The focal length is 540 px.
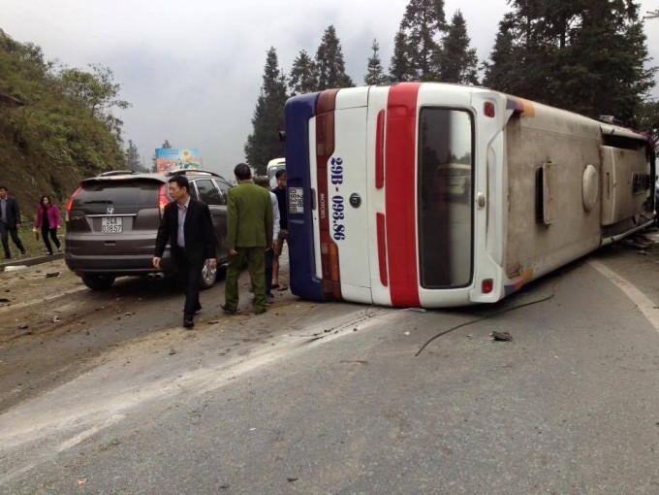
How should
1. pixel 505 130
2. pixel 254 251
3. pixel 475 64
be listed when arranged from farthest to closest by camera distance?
pixel 475 64 → pixel 254 251 → pixel 505 130

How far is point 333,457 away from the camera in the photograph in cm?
292

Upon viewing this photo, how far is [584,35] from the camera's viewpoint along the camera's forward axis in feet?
71.8

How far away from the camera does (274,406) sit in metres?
3.57

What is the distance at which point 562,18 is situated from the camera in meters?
23.2

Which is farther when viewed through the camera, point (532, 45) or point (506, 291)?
point (532, 45)

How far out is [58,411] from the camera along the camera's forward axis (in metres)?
3.75

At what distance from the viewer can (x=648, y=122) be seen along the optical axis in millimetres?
10789

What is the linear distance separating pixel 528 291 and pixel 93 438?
544 cm

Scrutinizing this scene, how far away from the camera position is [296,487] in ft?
8.70

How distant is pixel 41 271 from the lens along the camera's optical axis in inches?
437

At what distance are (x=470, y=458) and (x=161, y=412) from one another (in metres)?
1.98

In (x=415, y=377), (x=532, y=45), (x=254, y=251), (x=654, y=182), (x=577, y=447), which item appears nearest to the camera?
(x=577, y=447)

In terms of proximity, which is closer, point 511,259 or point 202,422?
point 202,422

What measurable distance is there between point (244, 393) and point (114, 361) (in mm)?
1677

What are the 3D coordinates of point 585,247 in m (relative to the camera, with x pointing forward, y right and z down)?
(8.14, 3.87, 0.01)

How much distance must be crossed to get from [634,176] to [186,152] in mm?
54121

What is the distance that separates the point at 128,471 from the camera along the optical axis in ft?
9.36

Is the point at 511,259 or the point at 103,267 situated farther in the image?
the point at 103,267

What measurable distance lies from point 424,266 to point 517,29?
83.9 ft

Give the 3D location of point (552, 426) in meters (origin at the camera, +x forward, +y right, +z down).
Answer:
(3.20, 1.33, 1.06)

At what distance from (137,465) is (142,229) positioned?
4870mm

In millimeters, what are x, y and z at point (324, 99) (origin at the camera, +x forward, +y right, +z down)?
(5758, -57, -1579)
